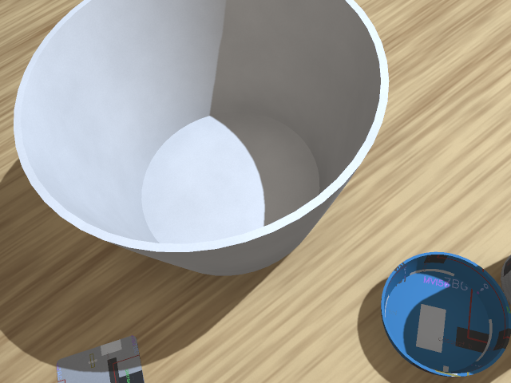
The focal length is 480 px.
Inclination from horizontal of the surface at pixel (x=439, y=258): 81°
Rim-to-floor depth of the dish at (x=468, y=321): 22mm
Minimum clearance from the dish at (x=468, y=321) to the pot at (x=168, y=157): 55mm
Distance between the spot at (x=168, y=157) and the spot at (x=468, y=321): 242mm
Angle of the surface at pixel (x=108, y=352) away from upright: 90°
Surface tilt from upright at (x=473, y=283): 13°
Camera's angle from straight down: 29°
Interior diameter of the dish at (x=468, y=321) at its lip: 70mm
